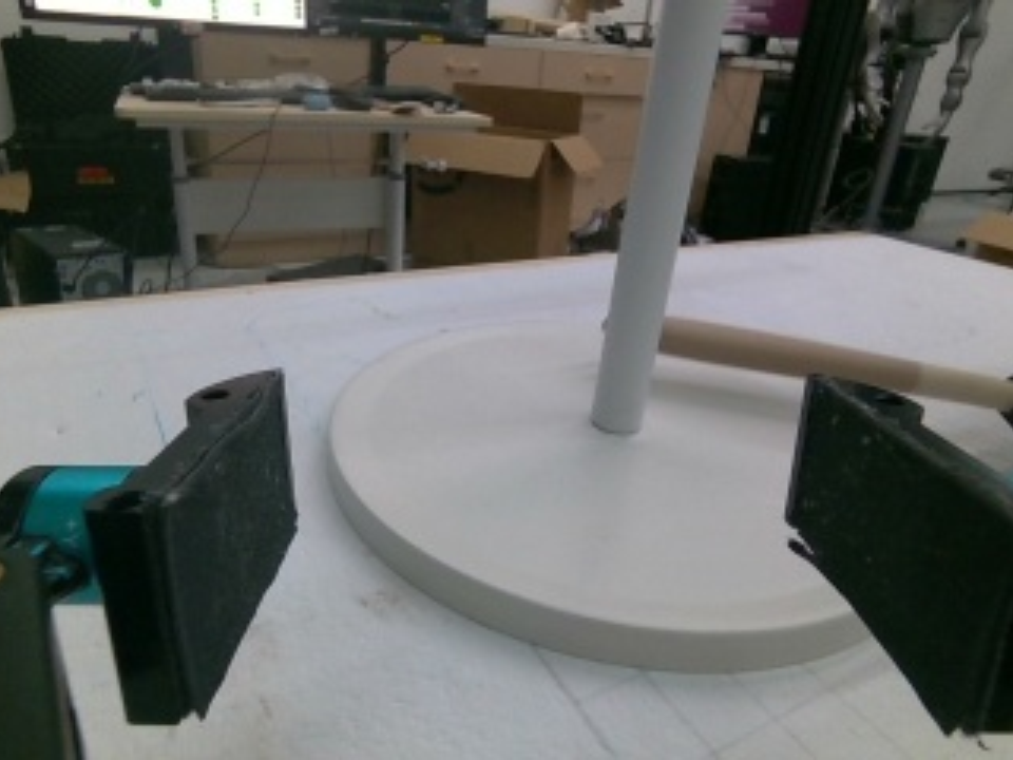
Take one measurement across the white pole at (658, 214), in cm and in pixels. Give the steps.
True size ≈ 1.7 cm
Edges: (628, 209), (681, 219)
Size in the image = √((681 - 628)² + (219 - 209)²) = 54 px
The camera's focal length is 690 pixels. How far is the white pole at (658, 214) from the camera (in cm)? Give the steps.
Depth = focal length · true size / size in the image = 690 · 1.7 / 54 = 21.7 cm
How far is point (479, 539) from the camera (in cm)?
19.2
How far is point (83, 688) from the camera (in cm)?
15.4
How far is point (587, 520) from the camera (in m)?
0.204
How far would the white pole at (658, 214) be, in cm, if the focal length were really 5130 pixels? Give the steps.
Depth = focal length · true size / size in the image = 5130 · 1.7 / 54 = 161.5 cm
